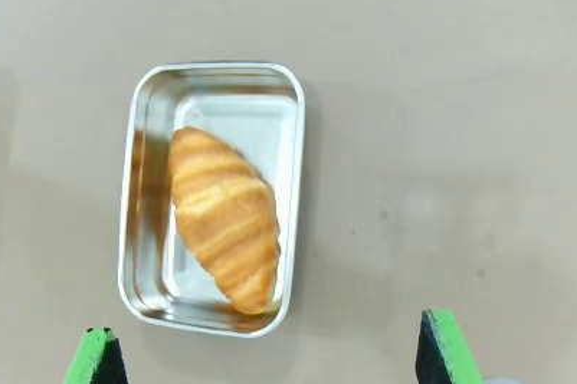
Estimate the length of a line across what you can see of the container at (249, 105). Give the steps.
Real size ≈ 19.0 cm
Edge pixels: (200, 331), (220, 64)
Size in pixels = √((220 − 200)² + (331 − 64)²) = 268 px
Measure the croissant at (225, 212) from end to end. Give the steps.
Real size ≈ 12.9 cm
Edge pixels: (212, 136), (243, 313)
Size in pixels = √((243 − 212)² + (313 − 136)²) = 180 px
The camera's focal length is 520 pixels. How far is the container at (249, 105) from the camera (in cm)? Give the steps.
Depth = focal length × real size / size in pixels = 520 × 19.0 / 268 = 36.9 cm
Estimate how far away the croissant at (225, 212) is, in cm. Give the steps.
Depth = focal length × real size / size in pixels = 520 × 12.9 / 180 = 37.3 cm
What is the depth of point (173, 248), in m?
0.406
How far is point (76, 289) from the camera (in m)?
0.438
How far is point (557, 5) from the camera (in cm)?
32.7
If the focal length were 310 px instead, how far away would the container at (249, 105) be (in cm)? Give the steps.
Depth = focal length × real size / size in pixels = 310 × 19.0 / 268 = 22.0 cm
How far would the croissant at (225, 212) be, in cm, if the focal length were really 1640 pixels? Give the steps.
Depth = focal length × real size / size in pixels = 1640 × 12.9 / 180 = 117.5 cm
